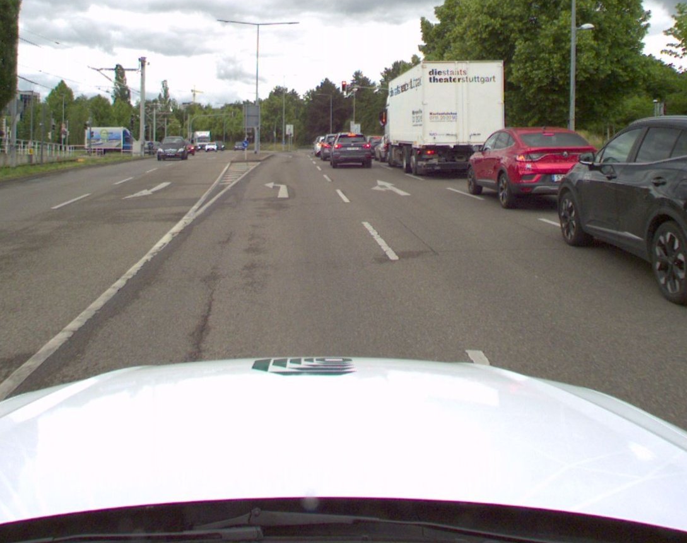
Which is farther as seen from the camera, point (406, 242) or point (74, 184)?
point (74, 184)

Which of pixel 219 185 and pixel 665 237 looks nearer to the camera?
pixel 665 237

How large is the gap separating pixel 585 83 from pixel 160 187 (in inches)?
796

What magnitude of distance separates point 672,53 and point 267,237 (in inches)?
579

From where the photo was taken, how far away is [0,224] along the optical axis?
33.4ft

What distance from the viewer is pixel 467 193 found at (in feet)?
48.5

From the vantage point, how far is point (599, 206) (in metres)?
7.25

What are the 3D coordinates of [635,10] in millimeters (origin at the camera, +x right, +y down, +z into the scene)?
(14293, -12465, 29031)

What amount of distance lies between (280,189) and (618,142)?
10329 mm

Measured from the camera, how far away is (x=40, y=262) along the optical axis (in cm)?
721

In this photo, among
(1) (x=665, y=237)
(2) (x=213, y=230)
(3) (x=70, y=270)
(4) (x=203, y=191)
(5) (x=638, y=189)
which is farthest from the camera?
(4) (x=203, y=191)

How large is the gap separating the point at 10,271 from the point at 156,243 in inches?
80.2

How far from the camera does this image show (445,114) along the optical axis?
18837mm

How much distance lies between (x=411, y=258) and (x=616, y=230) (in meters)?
2.22

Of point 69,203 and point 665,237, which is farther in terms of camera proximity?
point 69,203

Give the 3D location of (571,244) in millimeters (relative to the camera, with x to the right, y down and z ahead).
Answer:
(2943, -388, 8344)

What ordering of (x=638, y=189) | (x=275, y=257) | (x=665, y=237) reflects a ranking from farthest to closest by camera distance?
(x=275, y=257) → (x=638, y=189) → (x=665, y=237)

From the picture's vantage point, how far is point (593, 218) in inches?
293

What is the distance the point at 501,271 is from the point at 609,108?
24.7m

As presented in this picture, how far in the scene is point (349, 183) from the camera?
18217 mm

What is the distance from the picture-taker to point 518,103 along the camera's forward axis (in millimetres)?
28323

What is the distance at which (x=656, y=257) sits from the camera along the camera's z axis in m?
6.01

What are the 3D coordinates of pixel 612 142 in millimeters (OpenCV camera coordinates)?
(3081, -1470, 7134)
